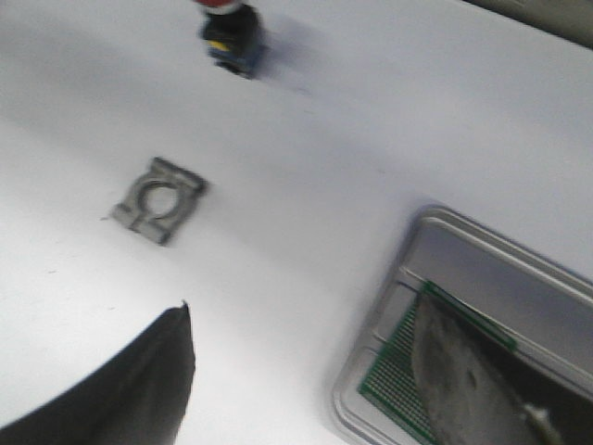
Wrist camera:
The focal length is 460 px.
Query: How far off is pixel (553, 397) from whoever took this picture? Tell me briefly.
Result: Pixel (553, 397) is at a depth of 71 millimetres.
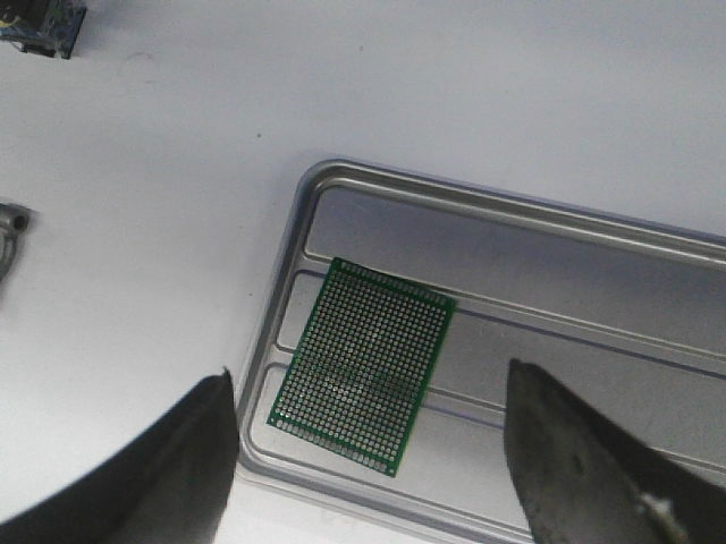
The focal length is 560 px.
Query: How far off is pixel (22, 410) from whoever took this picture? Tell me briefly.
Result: Pixel (22, 410) is at a depth of 259 millimetres.
